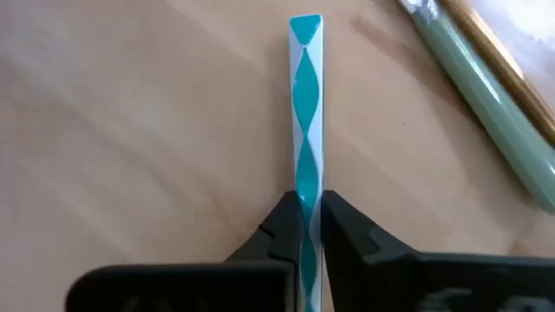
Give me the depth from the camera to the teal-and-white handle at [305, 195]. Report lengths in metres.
~0.104 metres.
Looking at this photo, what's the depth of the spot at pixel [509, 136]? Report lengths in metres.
~0.119 metres.
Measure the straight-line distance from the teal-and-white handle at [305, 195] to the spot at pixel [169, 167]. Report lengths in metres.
~0.055 metres.
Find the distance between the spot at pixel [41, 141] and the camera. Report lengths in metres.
~0.111 metres.
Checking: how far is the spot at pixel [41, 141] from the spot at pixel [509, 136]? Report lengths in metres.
~0.193 metres.
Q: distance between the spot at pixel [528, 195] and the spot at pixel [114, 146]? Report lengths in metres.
~0.177 metres.
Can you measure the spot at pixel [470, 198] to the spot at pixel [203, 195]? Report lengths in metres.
~0.112 metres.
